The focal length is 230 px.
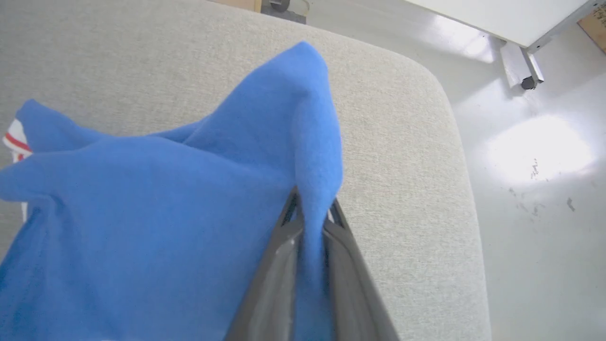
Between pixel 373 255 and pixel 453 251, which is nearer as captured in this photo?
pixel 373 255

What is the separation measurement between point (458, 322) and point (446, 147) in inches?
7.62

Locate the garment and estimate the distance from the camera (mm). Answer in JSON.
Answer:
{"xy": [142, 213], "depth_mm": 122}

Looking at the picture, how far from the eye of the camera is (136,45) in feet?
0.70

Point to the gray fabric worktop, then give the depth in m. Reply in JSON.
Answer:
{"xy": [402, 142], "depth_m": 0.271}

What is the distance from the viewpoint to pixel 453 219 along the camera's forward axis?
25.9 centimetres

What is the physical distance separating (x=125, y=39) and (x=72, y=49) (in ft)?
0.14

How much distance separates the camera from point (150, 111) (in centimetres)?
19.4

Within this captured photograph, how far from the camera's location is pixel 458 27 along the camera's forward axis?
1.05m

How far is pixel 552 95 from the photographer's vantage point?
1.11m

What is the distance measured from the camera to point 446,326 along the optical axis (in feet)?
0.70

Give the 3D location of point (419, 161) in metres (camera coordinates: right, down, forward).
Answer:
(0.133, -0.009, 0.270)

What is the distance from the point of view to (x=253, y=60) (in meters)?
0.25

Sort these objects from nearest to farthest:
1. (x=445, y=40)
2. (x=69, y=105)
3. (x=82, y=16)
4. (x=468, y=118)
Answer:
(x=69, y=105) < (x=82, y=16) < (x=468, y=118) < (x=445, y=40)

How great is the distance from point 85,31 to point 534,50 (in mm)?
1527

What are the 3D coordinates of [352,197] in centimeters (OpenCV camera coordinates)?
(4.7, 2.8, 22.4)

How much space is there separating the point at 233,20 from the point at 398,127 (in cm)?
22.9

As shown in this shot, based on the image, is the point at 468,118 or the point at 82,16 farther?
the point at 468,118

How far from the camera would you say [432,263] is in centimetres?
23.0
